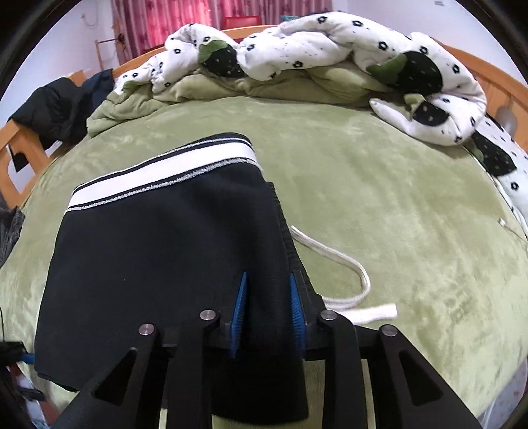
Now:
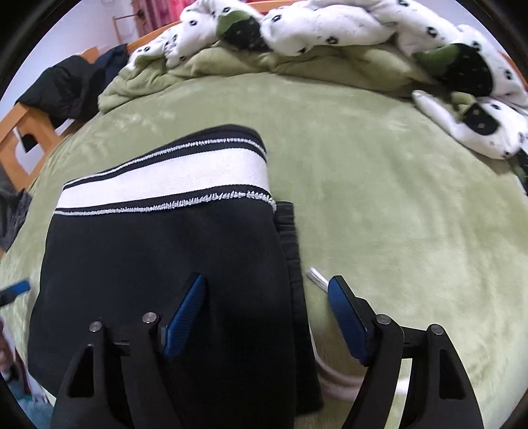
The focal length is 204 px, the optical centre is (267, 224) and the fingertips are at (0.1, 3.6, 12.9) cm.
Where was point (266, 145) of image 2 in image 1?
[252, 144]
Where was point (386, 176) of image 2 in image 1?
[346, 168]
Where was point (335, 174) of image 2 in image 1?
[303, 170]
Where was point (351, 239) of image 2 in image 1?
[319, 212]
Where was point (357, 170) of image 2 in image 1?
[322, 166]
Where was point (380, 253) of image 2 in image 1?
[343, 219]
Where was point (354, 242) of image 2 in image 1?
[322, 214]
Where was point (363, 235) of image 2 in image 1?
[328, 209]
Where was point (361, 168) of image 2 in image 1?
[325, 164]
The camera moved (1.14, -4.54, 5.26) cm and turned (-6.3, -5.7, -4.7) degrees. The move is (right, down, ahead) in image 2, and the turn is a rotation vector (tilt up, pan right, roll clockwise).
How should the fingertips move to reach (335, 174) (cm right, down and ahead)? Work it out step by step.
In image 1: (303, 170)
Lens distortion: small
Corrected for the turn = (303, 170) rotated by (6.3, 5.7, 4.7) degrees = (332, 148)
Parallax in y = 148 - 174 = -26 px
Pixels from centre = 148 - 224 = -76 px
Depth = (focal length * move down - pixels from centre * move ahead) / parallax = (204 * (-4.54) - (-76) * 5.26) / (-26) = (-926.16 - (-399.76)) / (-26) = -526.4 / (-26) = 20.2 cm
Right of the camera ~ 7.1 cm
Down from the camera ~ -5.4 cm
From the fingertips = (right, down, depth) - fingertips = (7.1, -5.4, 20.2) - (0.1, 3.6, 12.9) = (7.0, -9.0, 7.3) cm
Would closing now pinch that exact spot? no
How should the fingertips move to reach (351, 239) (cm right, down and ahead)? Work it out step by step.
In image 1: (319, 212)
Lens distortion: small
Corrected for the turn = (319, 212) rotated by (6.3, 5.7, 4.7) degrees = (344, 194)
Parallax in y = 194 - 239 = -45 px
Pixels from centre = 194 - 224 = -30 px
Depth = (focal length * move down - pixels from centre * move ahead) / parallax = (204 * (-4.54) - (-30) * 5.26) / (-45) = (-926.16 - (-157.8)) / (-45) = -768.36 / (-45) = 17.1 cm
Right of the camera ~ 7.5 cm
Down from the camera ~ 1.3 cm
From the fingertips = (right, down, depth) - fingertips = (7.5, 1.3, 17.1) - (0.1, 3.6, 12.9) = (7.4, -2.3, 4.2) cm
Would closing now pinch that exact spot? no
